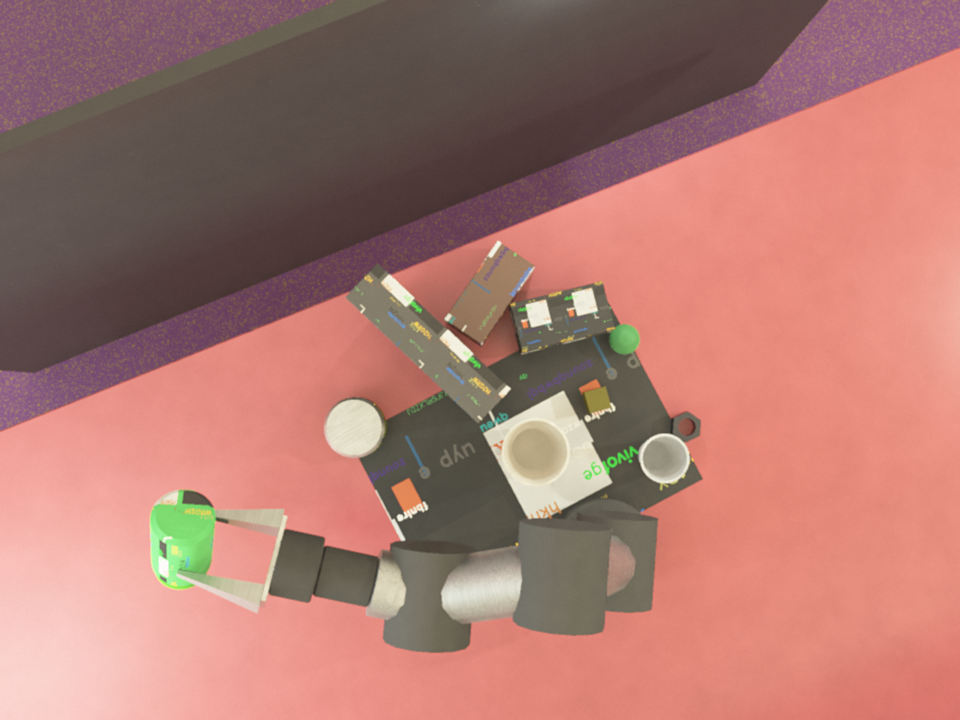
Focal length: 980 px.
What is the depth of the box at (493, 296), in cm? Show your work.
Real size: about 6.2 cm
Edge pixels: (471, 281), (508, 306)
Size in pixels = sqrt((508 - 471)^2 + (306 - 281)^2) = 45 px
Depth = focal length * real size / size in pixels = 980 * 6.2 / 45 = 135.0 cm
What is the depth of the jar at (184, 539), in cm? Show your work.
Real size: about 6.6 cm
Edge pixels: (151, 539), (213, 539)
Size in pixels = 213 - 151 = 62 px
Depth = focal length * real size / size in pixels = 980 * 6.6 / 62 = 104.3 cm
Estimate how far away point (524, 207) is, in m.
2.24
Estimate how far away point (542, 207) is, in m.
2.24
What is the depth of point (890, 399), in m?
1.41
